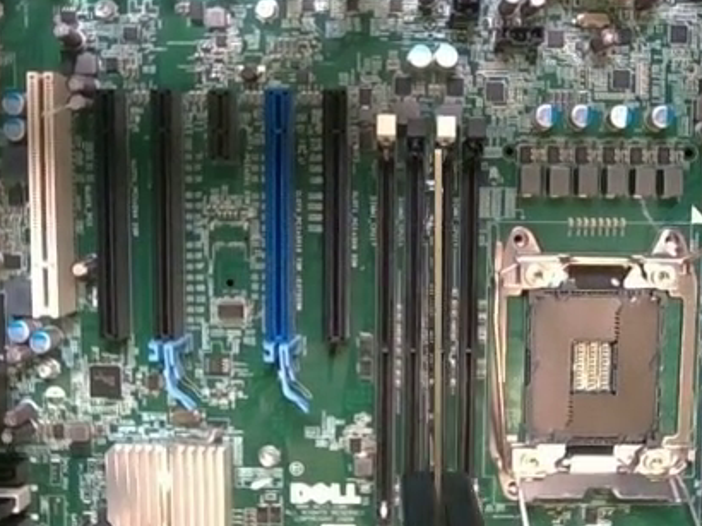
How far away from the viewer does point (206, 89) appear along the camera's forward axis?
25.0cm

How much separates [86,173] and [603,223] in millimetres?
194

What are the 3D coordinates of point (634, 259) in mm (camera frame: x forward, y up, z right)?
(244, 1, 105)

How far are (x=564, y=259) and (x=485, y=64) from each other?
0.254 ft

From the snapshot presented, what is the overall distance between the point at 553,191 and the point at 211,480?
166 millimetres

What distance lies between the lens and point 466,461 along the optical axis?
25.5 centimetres

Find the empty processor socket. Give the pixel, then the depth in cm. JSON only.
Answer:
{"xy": [593, 365], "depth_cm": 25.2}

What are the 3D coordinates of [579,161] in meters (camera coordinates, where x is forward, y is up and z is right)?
(0.245, 0.038, 0.085)

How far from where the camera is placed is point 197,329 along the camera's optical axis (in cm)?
25.9

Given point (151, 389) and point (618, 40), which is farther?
point (151, 389)

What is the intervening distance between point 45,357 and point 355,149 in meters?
0.142

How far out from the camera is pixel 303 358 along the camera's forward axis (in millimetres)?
259

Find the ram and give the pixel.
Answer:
[439, 317]

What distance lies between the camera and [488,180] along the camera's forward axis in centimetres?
24.8

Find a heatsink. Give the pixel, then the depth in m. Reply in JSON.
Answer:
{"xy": [168, 497], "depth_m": 0.261}

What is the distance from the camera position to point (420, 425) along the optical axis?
255 millimetres

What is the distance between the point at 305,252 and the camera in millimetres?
255

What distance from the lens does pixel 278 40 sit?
247 mm
